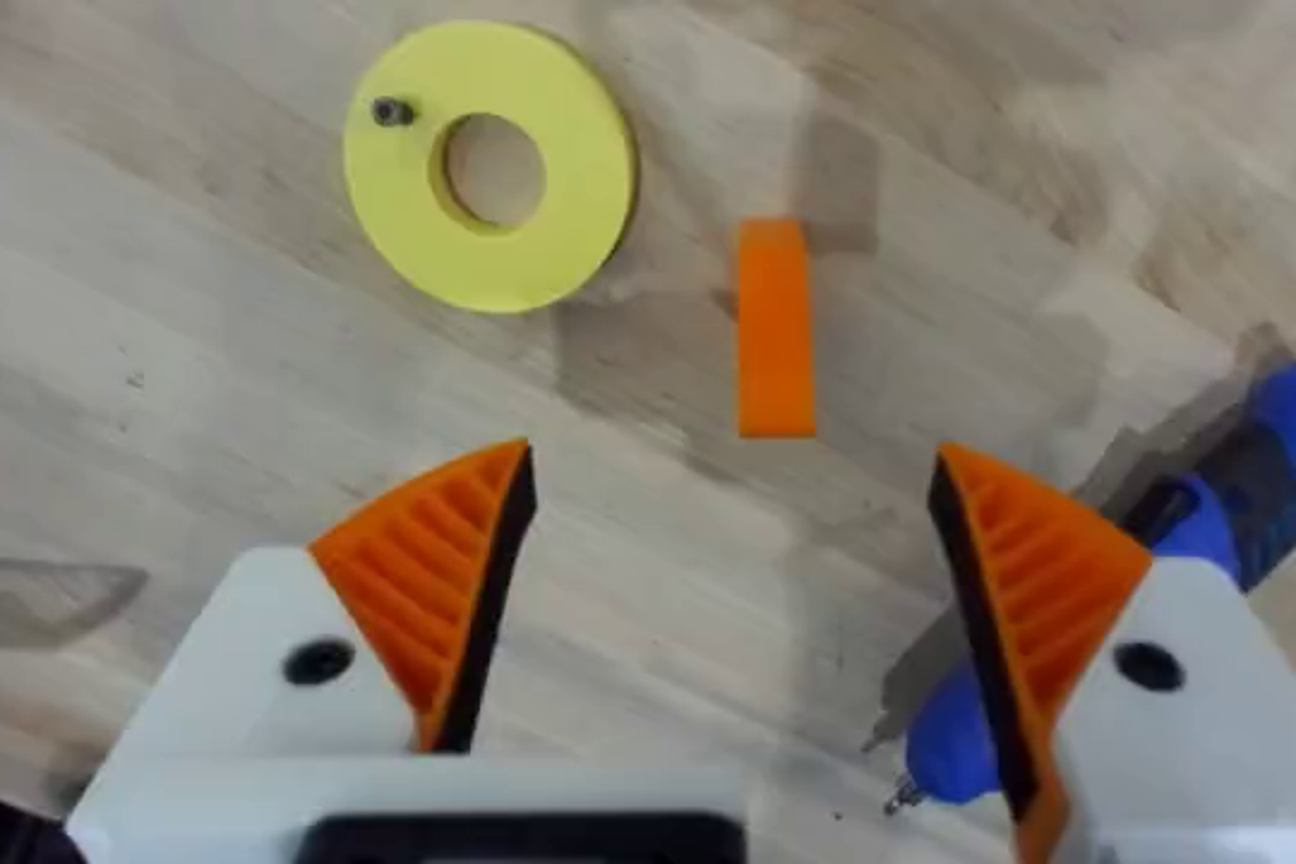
Straight-line distance, the yellow disc at <490, 164> to the small screw at <385, 109>: 4 cm.
The width of the yellow disc at <490, 164> is 9 cm.
From the lens, the small screw at <385, 109> is about 26 cm away.
